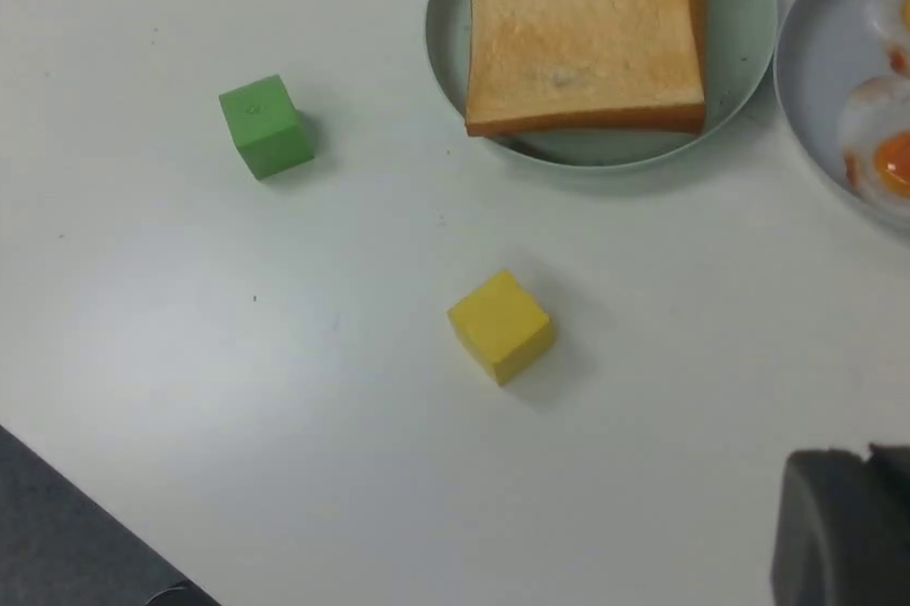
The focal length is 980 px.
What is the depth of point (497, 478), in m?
0.46
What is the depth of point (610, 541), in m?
0.44
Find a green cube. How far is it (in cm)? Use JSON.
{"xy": [258, 110], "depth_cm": 51.1}
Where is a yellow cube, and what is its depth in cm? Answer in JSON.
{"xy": [504, 330], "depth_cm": 45.1}
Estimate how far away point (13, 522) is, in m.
1.36
